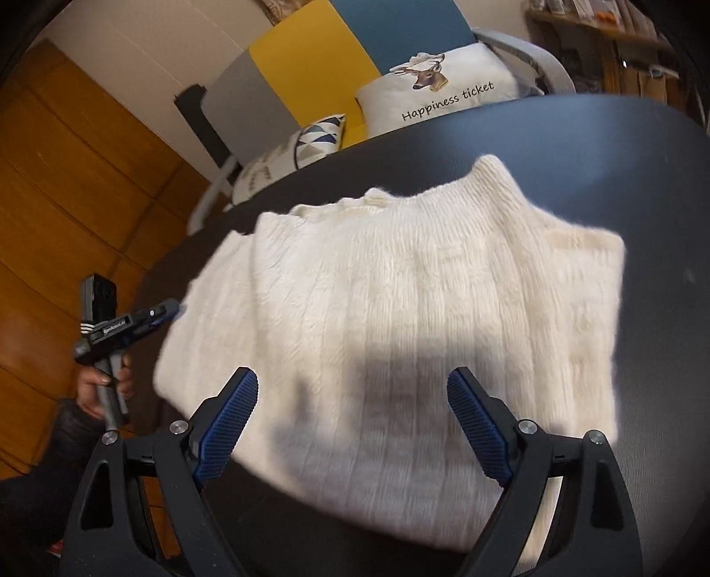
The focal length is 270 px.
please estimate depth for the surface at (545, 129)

20.3 centimeters

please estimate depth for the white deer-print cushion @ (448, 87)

55.2 centimeters

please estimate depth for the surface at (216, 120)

97.0 centimeters

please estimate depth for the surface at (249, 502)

18.6 centimeters

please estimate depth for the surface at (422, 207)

22.6 centimeters

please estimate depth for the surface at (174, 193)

128.9 centimeters

